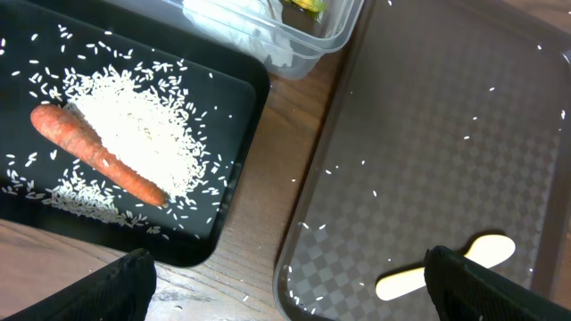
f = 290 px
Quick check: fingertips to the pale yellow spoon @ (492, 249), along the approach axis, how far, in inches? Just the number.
6.6
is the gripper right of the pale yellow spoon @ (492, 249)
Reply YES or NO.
NO.
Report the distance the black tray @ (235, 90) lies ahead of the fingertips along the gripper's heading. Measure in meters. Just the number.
0.217
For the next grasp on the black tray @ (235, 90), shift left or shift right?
left
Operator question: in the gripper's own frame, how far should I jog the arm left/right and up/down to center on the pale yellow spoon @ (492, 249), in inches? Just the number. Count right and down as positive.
[8.8, 6.0]
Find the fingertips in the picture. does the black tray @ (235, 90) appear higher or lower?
Higher.
